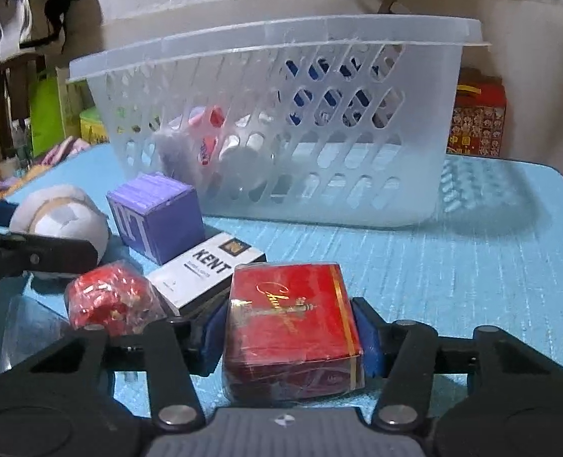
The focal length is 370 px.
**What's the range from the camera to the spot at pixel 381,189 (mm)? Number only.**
219

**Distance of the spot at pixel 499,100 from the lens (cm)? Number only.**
89.0

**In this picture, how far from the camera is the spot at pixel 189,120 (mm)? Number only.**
225

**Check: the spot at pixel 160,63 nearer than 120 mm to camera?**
No.

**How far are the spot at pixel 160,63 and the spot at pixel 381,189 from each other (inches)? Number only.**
5.9

